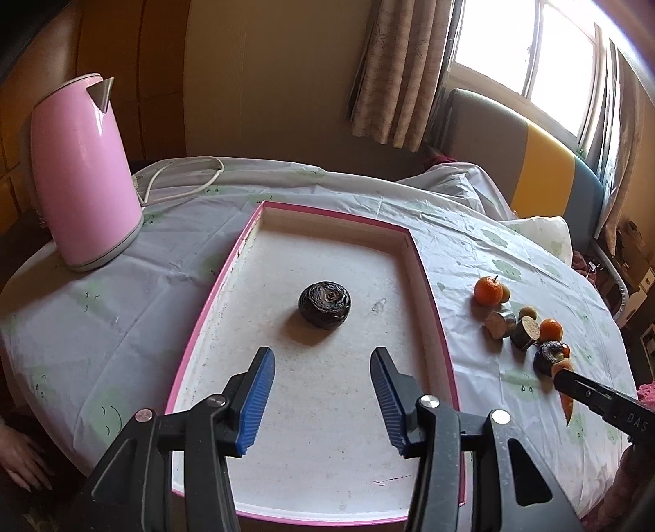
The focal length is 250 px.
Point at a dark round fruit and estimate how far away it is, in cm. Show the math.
Location: (324, 303)
Opposite edges: (302, 292), (347, 315)
Size in pixels = sqrt((347 - 302)^2 + (315 - 292)^2) = 51 px
Physical size ≈ 4.0 cm
Distance from the camera = focal length * physical size / size in pixels = 250 * 4.0 / 51 = 19.6 cm
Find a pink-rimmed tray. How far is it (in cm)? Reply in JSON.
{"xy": [321, 462], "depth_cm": 13.3}
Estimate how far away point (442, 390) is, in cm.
16.4
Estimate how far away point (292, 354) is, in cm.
18.6
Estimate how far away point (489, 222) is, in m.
0.439
